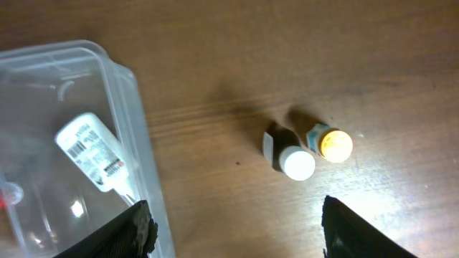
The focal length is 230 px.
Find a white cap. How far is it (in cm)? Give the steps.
Pixel: (297, 161)
Edges: (283, 149), (310, 176)
Apparent size = √((310 − 283)² + (176 − 149)²) = 38 px
Physical size ≈ 3.5 cm
Depth = focal length × physical size ÷ apparent size = 230 × 3.5 ÷ 38 = 21.2 cm
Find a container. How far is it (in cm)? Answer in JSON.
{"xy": [62, 81], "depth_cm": 31.3}
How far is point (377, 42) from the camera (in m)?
0.315
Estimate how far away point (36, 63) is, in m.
0.224
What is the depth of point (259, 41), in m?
0.312
